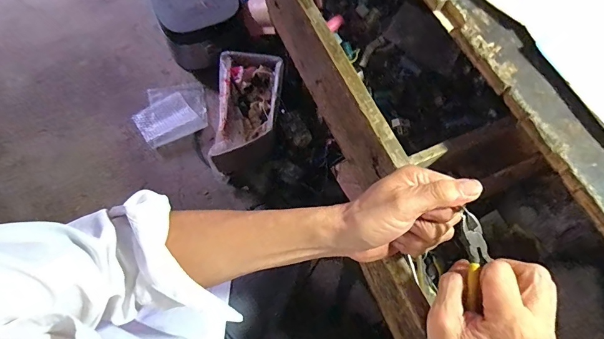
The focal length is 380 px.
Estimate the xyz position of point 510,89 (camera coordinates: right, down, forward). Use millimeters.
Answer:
(198, -76, 358)

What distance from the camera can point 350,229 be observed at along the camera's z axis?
323mm

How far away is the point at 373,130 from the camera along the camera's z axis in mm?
417

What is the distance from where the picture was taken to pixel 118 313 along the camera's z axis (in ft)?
1.19

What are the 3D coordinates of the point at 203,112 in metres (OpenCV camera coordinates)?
(-0.324, -0.187, 1.231)

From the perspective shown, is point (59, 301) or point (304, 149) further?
point (304, 149)

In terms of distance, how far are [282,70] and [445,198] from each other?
0.89m

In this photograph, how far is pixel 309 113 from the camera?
1.09 metres

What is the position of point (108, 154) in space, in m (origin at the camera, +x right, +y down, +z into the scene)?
(-0.604, -0.048, 1.170)

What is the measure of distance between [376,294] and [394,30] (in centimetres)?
35.0

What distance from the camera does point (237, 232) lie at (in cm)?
35.6

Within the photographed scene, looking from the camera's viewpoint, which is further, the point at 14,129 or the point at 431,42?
the point at 14,129

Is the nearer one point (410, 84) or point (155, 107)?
point (410, 84)

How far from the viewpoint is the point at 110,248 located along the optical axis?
34.1 centimetres

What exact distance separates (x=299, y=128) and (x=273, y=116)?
0.08m

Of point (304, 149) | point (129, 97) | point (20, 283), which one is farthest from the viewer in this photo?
point (129, 97)

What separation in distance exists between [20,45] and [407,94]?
1336 mm

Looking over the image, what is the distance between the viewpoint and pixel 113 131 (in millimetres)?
1175

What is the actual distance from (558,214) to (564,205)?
0.01 m

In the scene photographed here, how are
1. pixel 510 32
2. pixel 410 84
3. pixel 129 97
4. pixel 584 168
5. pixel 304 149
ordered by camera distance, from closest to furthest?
pixel 584 168 → pixel 510 32 → pixel 410 84 → pixel 304 149 → pixel 129 97

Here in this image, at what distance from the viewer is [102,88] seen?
1.25m

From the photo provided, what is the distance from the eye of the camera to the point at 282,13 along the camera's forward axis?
0.57 m

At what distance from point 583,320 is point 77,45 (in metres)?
1.56
